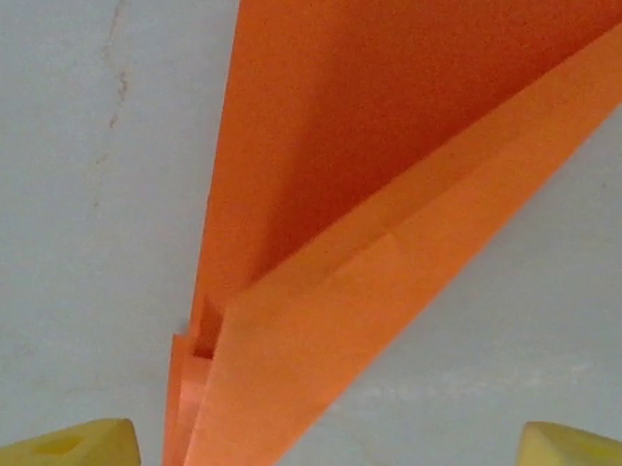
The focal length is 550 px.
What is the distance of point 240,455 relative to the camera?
5.29 inches

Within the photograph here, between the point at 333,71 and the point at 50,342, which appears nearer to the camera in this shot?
the point at 333,71

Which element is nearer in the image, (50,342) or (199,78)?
(199,78)

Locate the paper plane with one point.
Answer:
(352, 198)

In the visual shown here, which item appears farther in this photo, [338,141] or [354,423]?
[354,423]

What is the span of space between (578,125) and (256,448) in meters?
0.105

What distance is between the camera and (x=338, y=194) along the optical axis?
0.128 m

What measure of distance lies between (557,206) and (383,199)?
1.89 inches

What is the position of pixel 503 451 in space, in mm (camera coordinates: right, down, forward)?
(51, 58, 142)

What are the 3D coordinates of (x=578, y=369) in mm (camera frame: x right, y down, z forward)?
(66, 34, 132)

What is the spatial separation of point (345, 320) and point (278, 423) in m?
0.036

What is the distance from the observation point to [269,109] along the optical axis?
12.6 cm

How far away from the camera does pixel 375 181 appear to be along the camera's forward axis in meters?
0.125

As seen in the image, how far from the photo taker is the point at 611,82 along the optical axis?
0.106m

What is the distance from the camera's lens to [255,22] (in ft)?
0.401

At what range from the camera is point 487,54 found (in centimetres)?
11.4

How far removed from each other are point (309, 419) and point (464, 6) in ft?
0.338

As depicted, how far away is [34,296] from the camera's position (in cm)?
15.4
